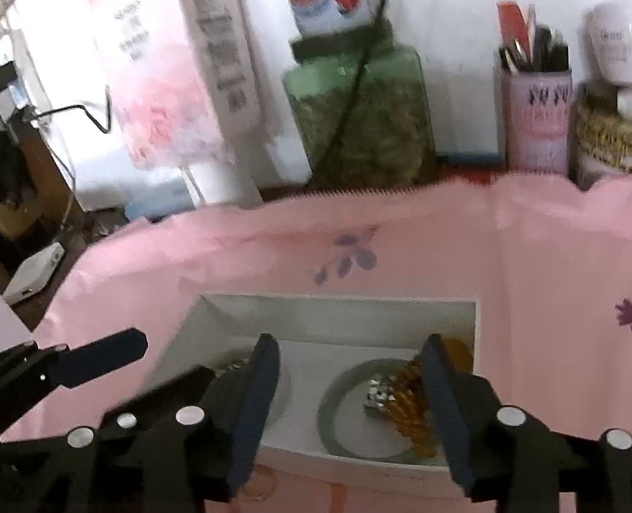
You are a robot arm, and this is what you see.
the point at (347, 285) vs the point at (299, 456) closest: the point at (299, 456)
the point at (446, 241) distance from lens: 29.1 cm
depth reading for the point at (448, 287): 25.6 cm
